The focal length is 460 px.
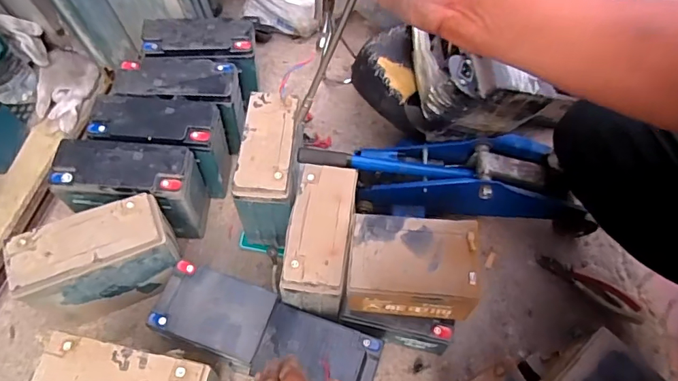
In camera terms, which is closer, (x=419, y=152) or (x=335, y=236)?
(x=335, y=236)

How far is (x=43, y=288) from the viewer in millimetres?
548

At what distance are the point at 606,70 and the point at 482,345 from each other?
1.498 ft

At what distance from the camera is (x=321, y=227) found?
0.595 m

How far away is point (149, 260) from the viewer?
0.609 metres

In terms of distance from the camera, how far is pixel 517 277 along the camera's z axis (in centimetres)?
73.3

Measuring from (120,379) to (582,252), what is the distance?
2.227ft

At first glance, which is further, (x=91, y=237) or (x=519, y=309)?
(x=519, y=309)

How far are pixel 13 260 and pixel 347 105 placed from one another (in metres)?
0.603

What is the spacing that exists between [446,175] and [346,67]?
0.399m

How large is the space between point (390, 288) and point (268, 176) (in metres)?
0.220

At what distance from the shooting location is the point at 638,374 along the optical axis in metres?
0.465

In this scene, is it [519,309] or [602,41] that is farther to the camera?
[519,309]

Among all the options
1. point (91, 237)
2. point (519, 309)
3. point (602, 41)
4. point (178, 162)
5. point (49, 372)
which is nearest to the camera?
point (602, 41)

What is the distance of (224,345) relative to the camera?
0.591m

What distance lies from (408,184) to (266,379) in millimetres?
349

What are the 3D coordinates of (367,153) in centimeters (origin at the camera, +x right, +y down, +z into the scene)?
(4.3, -5.5, 68.5)

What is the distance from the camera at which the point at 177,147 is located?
650 mm

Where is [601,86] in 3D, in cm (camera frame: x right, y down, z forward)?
(20.7, -8.2, 36.5)

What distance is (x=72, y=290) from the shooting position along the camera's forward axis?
1.925 ft

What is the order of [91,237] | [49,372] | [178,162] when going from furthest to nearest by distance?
1. [178,162]
2. [91,237]
3. [49,372]

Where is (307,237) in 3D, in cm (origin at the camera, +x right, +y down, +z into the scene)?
(-4.0, 5.9, 58.7)

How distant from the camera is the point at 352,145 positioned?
86.7cm
